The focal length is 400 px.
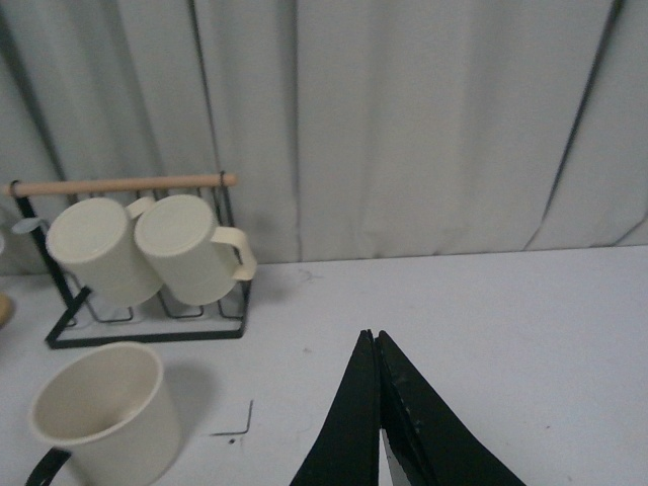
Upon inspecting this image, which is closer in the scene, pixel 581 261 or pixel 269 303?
pixel 269 303

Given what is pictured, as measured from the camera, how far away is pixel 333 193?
51.5 centimetres

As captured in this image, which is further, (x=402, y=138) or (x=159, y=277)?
(x=402, y=138)

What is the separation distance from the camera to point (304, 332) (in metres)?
0.476

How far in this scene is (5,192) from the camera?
41.3 cm

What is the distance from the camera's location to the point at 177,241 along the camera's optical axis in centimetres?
36.7

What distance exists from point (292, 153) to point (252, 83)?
0.299 feet

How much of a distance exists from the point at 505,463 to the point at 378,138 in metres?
0.353

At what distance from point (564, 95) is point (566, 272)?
25.0 centimetres

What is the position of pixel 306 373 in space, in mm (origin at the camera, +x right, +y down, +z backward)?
(-19, 132, -424)

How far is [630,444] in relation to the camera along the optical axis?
0.349 metres

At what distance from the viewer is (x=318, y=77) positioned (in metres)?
0.427

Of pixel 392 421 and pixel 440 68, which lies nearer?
pixel 392 421

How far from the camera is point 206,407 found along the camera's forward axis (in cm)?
39.0

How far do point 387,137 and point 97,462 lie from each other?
416mm

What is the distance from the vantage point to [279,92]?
44.1 centimetres

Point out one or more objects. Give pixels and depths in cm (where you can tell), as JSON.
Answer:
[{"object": "cup", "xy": [106, 435], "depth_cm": 26.9}, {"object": "black wire rack", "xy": [122, 185]}]

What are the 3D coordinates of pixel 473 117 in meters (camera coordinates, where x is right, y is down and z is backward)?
(0.174, -0.152, -0.470)
